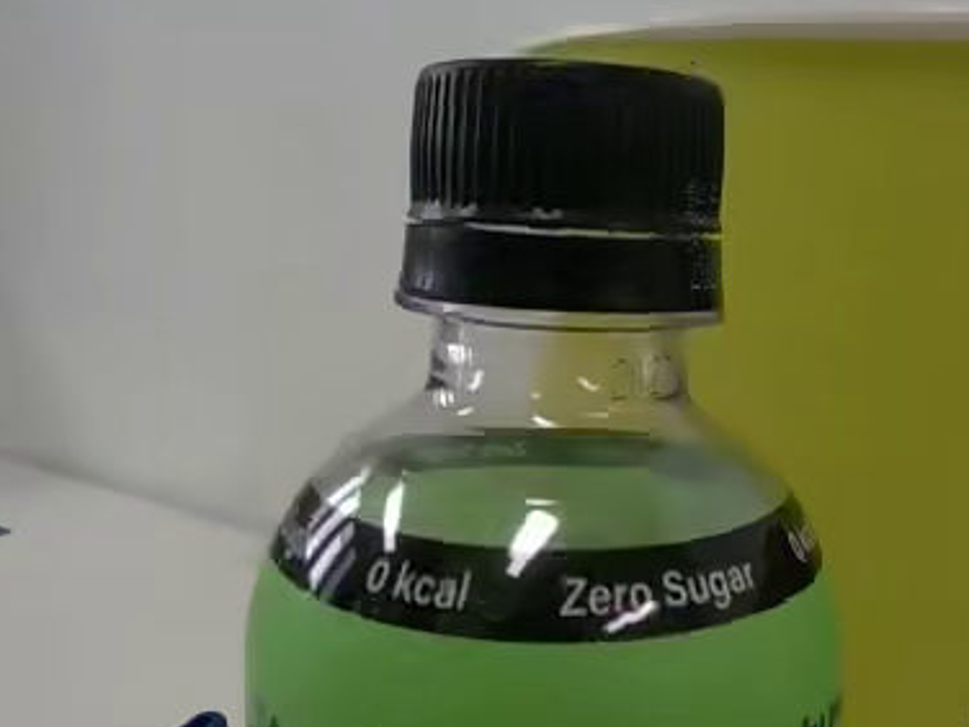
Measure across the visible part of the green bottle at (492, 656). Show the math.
Real size ≈ 5.6 cm
Endpoints: (246, 656), (833, 656)
Apparent size = 833 − 246 = 587 px
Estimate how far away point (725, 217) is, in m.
0.188
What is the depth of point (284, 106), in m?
0.499
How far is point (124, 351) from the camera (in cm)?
61.0
